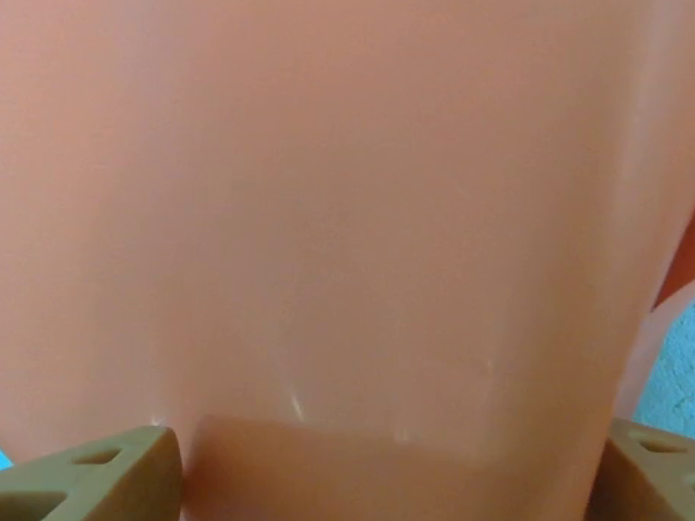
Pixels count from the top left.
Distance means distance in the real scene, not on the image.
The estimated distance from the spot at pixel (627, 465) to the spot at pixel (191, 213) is 7.6cm.
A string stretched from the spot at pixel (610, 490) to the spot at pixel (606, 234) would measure 3.7cm.
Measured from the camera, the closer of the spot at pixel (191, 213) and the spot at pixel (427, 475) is the spot at pixel (427, 475).
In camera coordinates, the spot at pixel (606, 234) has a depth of 7.1cm.
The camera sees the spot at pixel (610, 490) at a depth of 8.1cm.
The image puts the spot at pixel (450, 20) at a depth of 8.1cm.
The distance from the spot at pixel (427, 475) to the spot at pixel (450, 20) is 6.2cm.
